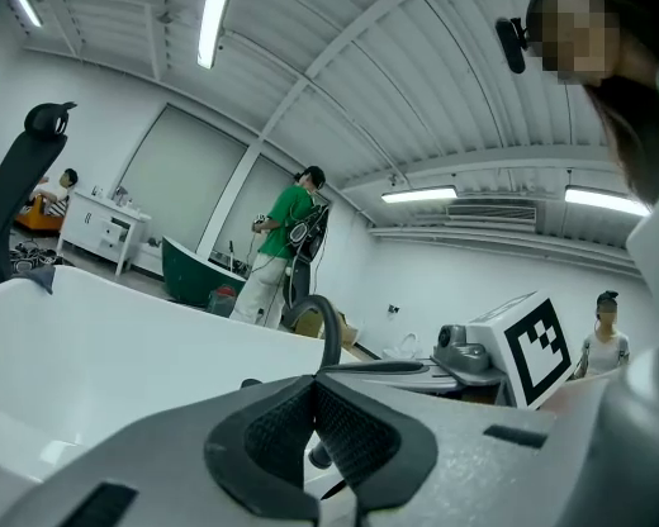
Pixel 397,231 has a depth from the camera of 12.5 ft.
The real-world distance between pixel 418,172 and pixel 397,231 is approximately 5.1 ft.
Pixel 344,252 and pixel 347,107 are 9.0 ft apart.
The vector from pixel 379,316 to pixel 340,128 has a length of 11.1 ft.
Relative to the camera, pixel 347,107 sits at a depth of 6.5 ft.
Along the camera's viewing axis, pixel 344,252 is 13.7 ft out.
When pixel 401,276 and pixel 340,128 are compared by camera distance, the farther is pixel 401,276.
Relative to pixel 418,172, pixel 379,316 is further back by 4.8 ft.
